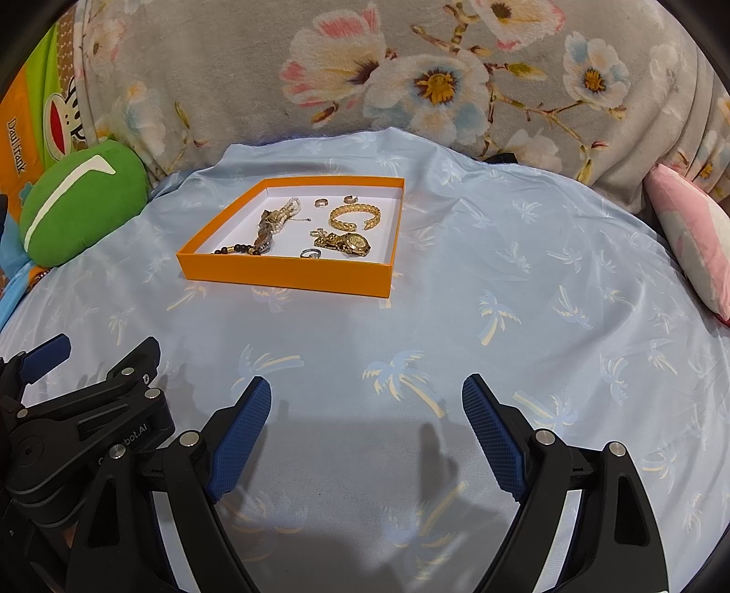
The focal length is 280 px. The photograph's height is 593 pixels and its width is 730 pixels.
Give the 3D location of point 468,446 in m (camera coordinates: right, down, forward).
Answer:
(0.054, 0.074, 0.130)

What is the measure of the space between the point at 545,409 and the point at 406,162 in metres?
0.37

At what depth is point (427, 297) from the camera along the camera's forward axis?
22.1cm

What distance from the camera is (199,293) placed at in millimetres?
226

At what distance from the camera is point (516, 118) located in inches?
14.54

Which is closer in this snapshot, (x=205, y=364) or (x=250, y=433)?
(x=250, y=433)

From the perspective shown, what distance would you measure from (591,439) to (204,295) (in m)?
0.32

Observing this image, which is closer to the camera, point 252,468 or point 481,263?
point 252,468

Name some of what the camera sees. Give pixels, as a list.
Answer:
- pink pillow (694,237)

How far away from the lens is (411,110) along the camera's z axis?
38.8 cm

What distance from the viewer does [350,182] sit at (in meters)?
0.35

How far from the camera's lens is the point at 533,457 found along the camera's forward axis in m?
0.06

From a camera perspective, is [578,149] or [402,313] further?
[578,149]

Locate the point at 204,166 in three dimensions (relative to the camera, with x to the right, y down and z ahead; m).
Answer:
(-0.338, -0.290, 0.462)

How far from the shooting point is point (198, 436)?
0.217 feet

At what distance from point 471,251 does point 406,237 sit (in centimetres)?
6.8

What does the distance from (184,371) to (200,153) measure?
49.7cm

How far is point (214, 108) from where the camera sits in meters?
0.37
